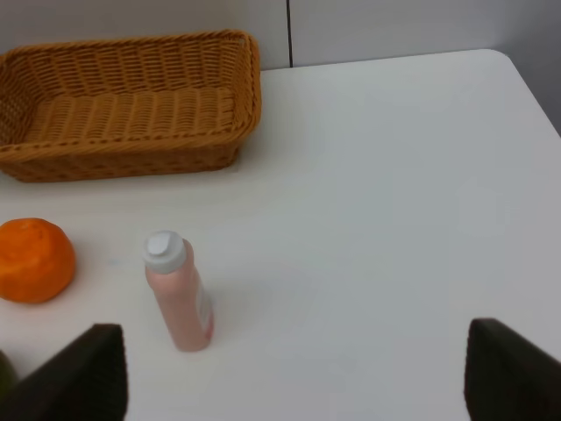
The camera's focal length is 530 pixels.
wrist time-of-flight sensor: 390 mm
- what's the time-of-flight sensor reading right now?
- 390 mm
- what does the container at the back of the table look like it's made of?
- it looks like it's made of wicker or a similar woven material.
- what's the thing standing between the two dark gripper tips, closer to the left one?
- it looks like a pink bottle with a pale cap.
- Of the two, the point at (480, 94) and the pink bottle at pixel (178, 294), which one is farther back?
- The point at (480, 94)
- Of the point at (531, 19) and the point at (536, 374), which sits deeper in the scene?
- The point at (531, 19)
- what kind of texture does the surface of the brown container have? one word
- woven
